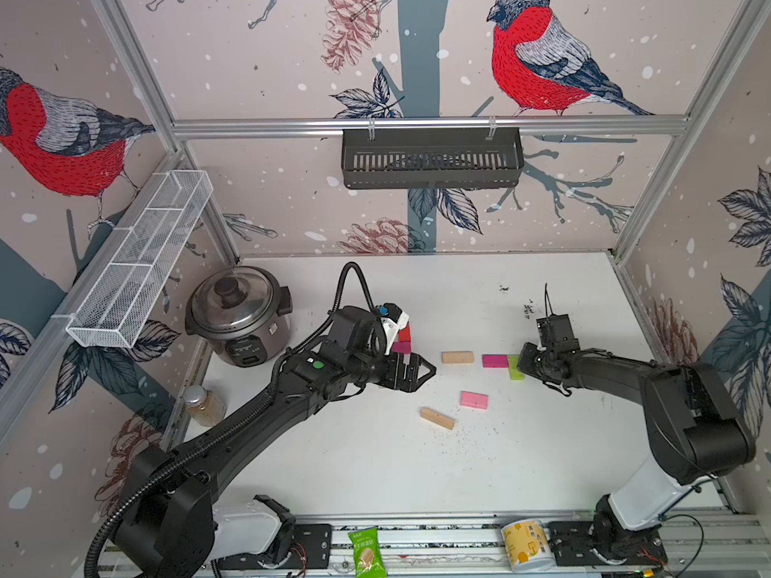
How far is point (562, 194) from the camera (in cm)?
112.8
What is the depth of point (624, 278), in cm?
123.6
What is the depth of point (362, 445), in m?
0.879
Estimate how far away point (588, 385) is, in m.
0.680
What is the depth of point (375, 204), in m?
1.155
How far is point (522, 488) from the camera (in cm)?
82.1
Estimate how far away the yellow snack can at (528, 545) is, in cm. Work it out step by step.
Real size ≈ 7.7 cm
Opposite edges: (505, 545), (551, 545)
Size in pixels = 551 - 505 = 46 px
Focal length ≈ 410 px
Distance = focal length * real size / size in pixels = 410 * 7.7 / 46 = 68.6 cm
